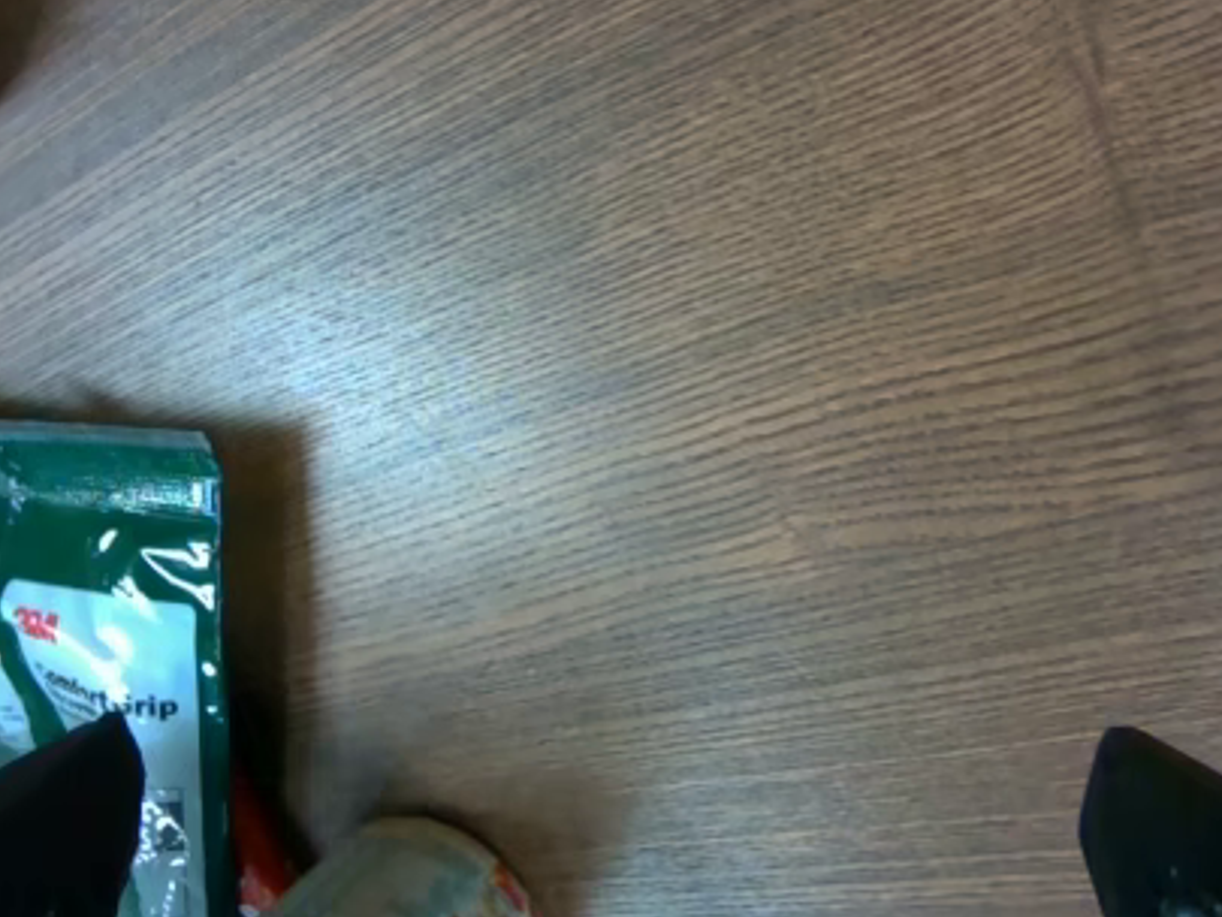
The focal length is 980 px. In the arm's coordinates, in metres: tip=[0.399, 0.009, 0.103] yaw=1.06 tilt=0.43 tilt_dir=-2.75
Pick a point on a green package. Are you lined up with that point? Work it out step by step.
Green package: at (49, 520)
Where the gripper would land: (803, 499)
Error right in the image: about -0.186 m
Error up in the image: about -0.018 m
Image right, in the arm's axes = (cos(yaw), sin(yaw)) = (cos(1.06), sin(1.06)) = (0.489, 0.872)
Image up, in the arm's axes = (-sin(yaw), cos(yaw)) = (-0.872, 0.489)
Move = error right * image right + error up * image up = -0.186 * (0.489, 0.872) + (-0.018) * (-0.872, 0.489) = (-0.075, -0.171) m
Target = tip + move = (0.399, 0.009) + (-0.075, -0.171) = (0.324, -0.162) m
Length of the move = sqrt((-0.075)^2 + (-0.171)^2) = 0.187 m
Lined up (within 0.02 m)? 0.187 >= 0.02, so no
